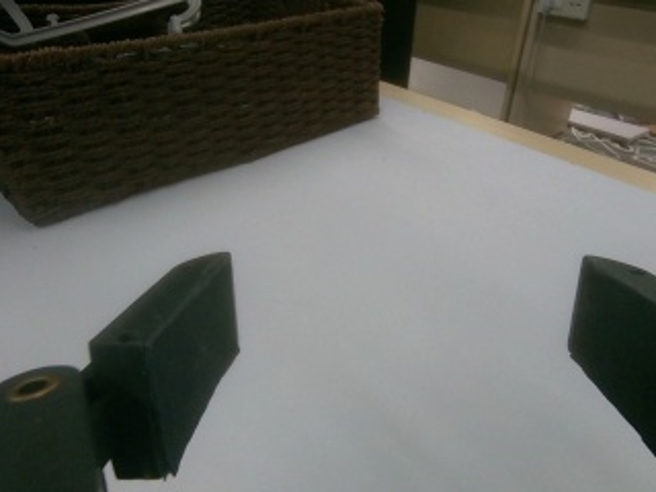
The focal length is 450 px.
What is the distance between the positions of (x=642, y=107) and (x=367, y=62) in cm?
124.9

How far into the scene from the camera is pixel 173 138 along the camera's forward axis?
0.392 m

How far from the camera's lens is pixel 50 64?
0.320m

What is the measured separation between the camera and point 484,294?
290mm

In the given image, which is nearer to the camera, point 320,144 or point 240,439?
point 240,439

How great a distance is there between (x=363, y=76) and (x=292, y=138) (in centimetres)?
11.3

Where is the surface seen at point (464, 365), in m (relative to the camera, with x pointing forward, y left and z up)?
(0.244, -0.077, -0.067)

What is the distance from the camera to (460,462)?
20.0 centimetres

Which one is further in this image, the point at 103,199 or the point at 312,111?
the point at 312,111

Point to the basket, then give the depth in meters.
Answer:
[162, 101], 0.373 meters

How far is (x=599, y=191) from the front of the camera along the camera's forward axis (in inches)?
15.35

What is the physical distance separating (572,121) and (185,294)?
7.606ft

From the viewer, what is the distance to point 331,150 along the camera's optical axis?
18.43 inches

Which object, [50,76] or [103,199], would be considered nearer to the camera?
[50,76]

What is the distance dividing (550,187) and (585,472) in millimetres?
271

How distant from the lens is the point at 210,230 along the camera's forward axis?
0.354 m

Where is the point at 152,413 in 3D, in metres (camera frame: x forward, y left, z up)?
(0.069, 0.026, -0.025)

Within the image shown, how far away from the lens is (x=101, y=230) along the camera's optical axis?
358mm
